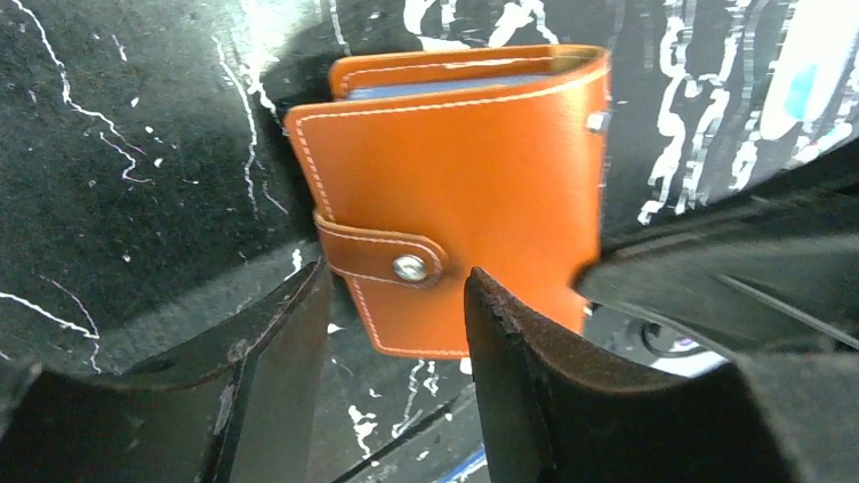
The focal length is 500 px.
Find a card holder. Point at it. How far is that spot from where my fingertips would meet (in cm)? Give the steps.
Where the fingertips would meet: pixel (393, 272), depth: about 14.9 cm
Card holder: pixel (451, 171), depth: about 13.0 cm
Forward = object depth - fingertip depth = 13.0 - 14.9 = -1.9 cm
Right of the fingertips: about 1.6 cm
Down from the fingertips: about -2.9 cm
Distance = sqrt(forward^2 + right^2 + down^2) = sqrt((-1.9)^2 + 1.6^2 + (-2.9)^2) = 3.8 cm
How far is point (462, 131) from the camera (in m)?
0.123
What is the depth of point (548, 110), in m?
0.116
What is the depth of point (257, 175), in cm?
14.7
